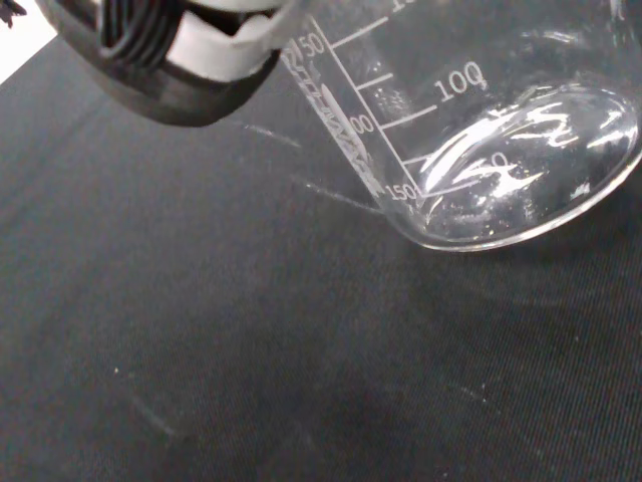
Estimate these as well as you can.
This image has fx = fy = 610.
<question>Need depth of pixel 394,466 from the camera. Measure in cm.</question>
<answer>12.2 cm</answer>
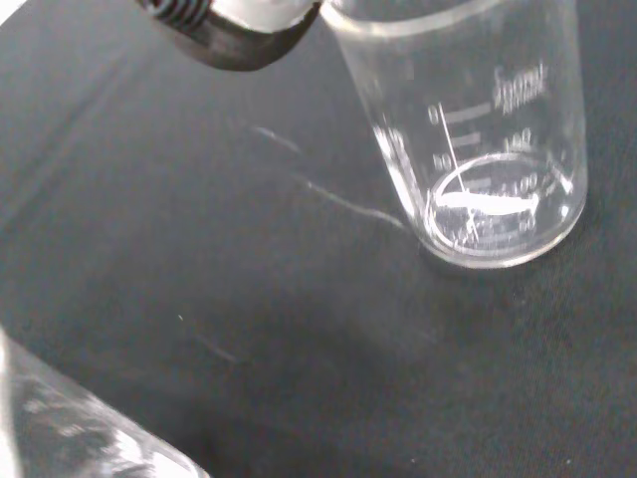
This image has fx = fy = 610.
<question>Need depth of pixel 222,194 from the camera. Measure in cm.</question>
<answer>30.0 cm</answer>
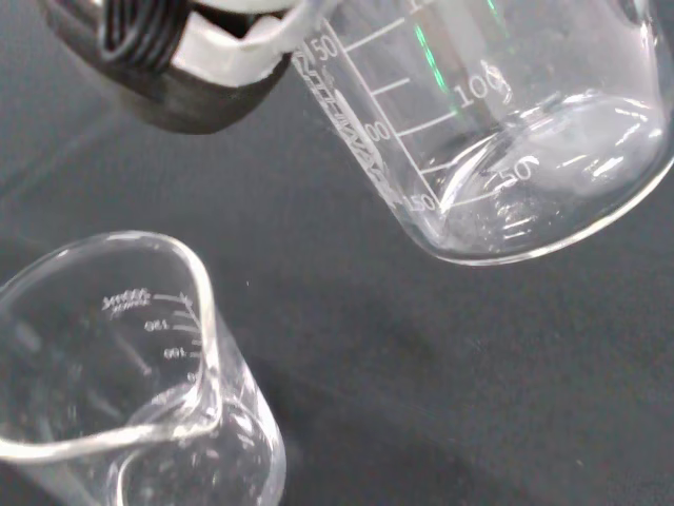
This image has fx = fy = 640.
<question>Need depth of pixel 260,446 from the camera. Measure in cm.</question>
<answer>21.7 cm</answer>
